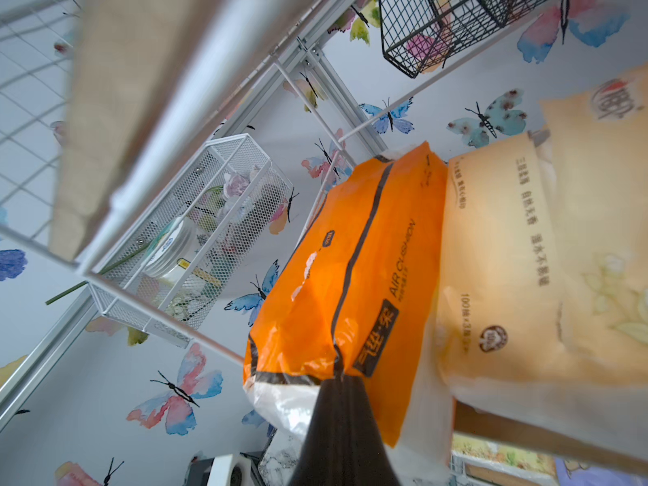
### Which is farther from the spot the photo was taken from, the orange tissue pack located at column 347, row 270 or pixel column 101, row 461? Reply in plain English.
Pixel column 101, row 461, it's more distant.

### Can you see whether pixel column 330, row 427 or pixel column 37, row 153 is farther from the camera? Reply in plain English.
The farther one is pixel column 37, row 153.

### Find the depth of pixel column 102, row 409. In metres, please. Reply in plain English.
It's about 0.447 m away.

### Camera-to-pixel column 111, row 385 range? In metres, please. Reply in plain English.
It's 0.454 m away.

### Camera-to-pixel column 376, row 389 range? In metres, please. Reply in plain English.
About 0.097 m from the camera.

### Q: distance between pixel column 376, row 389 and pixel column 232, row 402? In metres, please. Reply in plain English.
It's about 0.575 m.

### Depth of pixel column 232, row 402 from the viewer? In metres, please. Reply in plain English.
About 0.568 m from the camera.

